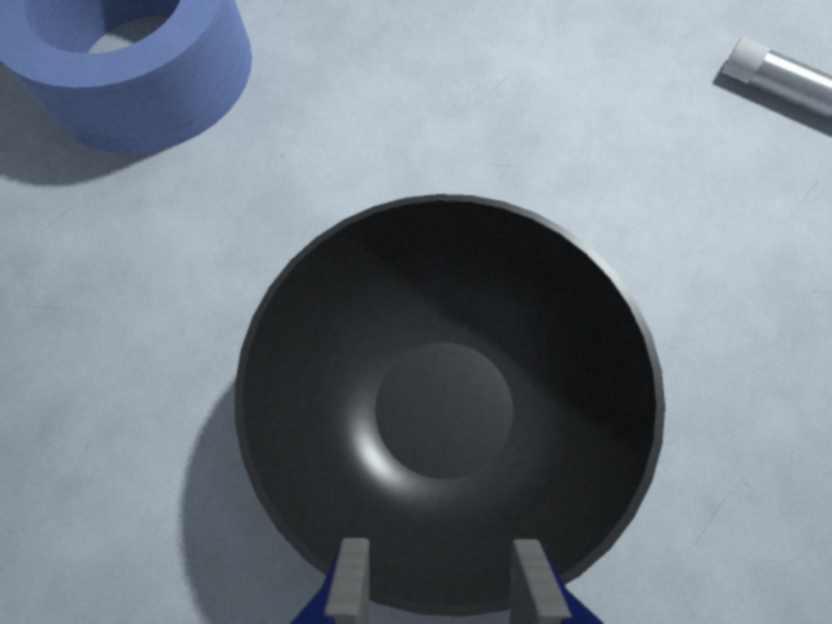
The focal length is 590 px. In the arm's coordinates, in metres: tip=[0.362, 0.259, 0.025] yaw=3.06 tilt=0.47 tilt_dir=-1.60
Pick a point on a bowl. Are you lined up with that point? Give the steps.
Bowl: at (449, 399)
Spot straight below the gripper: (436, 571)
Gap right in the picture ~ 0.006 m
Gap up in the picture ~ 0.067 m
Picture right, in the arm's axes = (cos(yaw), sin(yaw)) = (cos(3.06), sin(3.06)) = (-0.997, 0.082)
Picture up, in the arm's axes = (-sin(yaw), cos(yaw)) = (-0.082, -0.997)
Move = gap right * picture right + gap up * picture up = 0.006 * (-0.997, 0.082) + 0.067 * (-0.082, -0.997) = (-0.011, -0.066) m
Target = tip + move = (0.362, 0.259) + (-0.011, -0.066) = (0.351, 0.193) m
Distance to move = sqrt((-0.011)**2 + (-0.066)**2) = 0.067 m
Lined up (within 0.02 m)? 0.067 >= 0.02, so no
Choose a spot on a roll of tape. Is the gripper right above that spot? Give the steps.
Roll of tape: at (131, 81)
Spot straight below the gripper: (436, 571)
Gap right in the picture ~ -0.136 m
Gap up in the picture ~ 0.202 m
Picture right, in the arm's axes = (cos(yaw), sin(yaw)) = (cos(3.06), sin(3.06)) = (-0.997, 0.082)
Picture up, in the arm's axes = (-sin(yaw), cos(yaw)) = (-0.082, -0.997)
Move = gap right * picture right + gap up * picture up = -0.136 * (-0.997, 0.082) + 0.202 * (-0.082, -0.997) = (0.119, -0.213) m
Target = tip + move = (0.362, 0.259) + (0.119, -0.213) = (0.481, 0.046) m
Distance to move = sqrt(0.119**2 + (-0.213)**2) = 0.244 m
Lined up (within 0.02 m)? 0.244 >= 0.02, so no
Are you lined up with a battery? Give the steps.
Battery: at (781, 77)
Spot straight below the gripper: (436, 571)
Gap right in the picture ~ 0.177 m
Gap up in the picture ~ 0.230 m
Picture right, in the arm's axes = (cos(yaw), sin(yaw)) = (cos(3.06), sin(3.06)) = (-0.997, 0.082)
Picture up, in the arm's axes = (-sin(yaw), cos(yaw)) = (-0.082, -0.997)
Move = gap right * picture right + gap up * picture up = 0.177 * (-0.997, 0.082) + 0.230 * (-0.082, -0.997) = (-0.195, -0.215) m
Target = tip + move = (0.362, 0.259) + (-0.195, -0.215) = (0.167, 0.044) m
Distance to move = sqrt((-0.195)**2 + (-0.215)**2) = 0.290 m
Lined up (within 0.02 m)? 0.290 >= 0.02, so no
